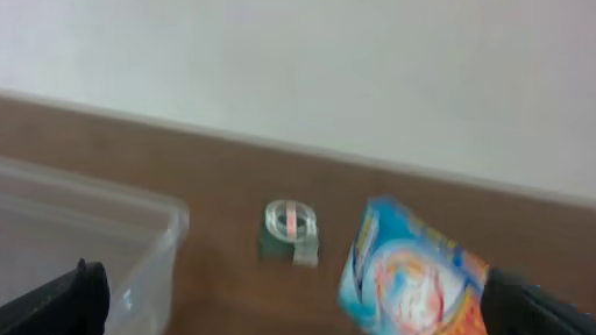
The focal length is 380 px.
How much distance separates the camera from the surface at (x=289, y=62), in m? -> around 0.564 m
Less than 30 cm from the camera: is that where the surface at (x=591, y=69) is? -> no
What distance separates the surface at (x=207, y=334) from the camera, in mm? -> around 299 mm
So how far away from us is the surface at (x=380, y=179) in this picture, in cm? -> around 58.6 cm
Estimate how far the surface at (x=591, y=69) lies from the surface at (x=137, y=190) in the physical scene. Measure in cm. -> around 63.4 cm
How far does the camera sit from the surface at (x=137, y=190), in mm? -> around 461 mm
